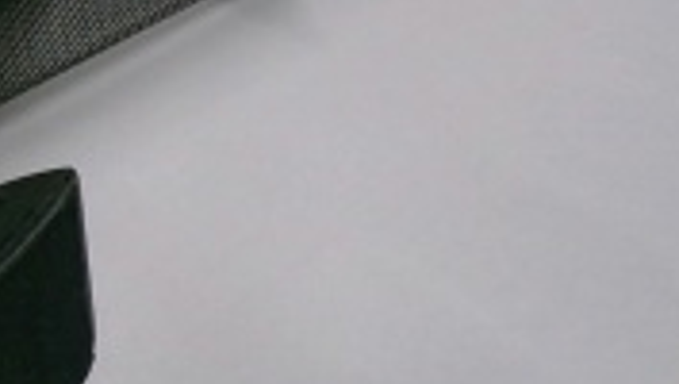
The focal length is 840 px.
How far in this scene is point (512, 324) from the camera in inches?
10.70

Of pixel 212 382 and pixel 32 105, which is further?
pixel 32 105

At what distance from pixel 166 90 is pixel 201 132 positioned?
2.9 cm

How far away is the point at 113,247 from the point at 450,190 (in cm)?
12.2

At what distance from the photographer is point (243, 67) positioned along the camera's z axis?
1.149 ft

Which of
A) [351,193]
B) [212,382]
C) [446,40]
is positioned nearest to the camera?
[212,382]

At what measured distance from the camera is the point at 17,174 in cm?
30.2

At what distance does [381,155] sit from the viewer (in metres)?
0.321

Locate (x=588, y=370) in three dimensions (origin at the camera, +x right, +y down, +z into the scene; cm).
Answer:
(7.8, 5.5, 26.2)

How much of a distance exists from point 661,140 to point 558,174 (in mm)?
52

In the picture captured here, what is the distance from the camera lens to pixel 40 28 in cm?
31.6

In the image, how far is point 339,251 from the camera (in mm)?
287

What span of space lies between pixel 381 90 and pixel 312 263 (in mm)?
96

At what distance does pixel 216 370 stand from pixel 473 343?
80mm

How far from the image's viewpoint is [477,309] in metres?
0.276

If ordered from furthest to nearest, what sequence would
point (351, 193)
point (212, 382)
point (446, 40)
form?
point (446, 40), point (351, 193), point (212, 382)

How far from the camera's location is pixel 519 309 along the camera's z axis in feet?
0.908

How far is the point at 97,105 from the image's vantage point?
32.7cm

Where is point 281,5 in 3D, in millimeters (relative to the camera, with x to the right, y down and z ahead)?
(-26, -86, 382)

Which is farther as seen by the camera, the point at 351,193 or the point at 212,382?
the point at 351,193

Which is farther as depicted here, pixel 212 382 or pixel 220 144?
pixel 220 144

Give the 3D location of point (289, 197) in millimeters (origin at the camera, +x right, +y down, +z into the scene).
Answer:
(-18, 2, 303)

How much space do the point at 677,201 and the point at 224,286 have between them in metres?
0.172
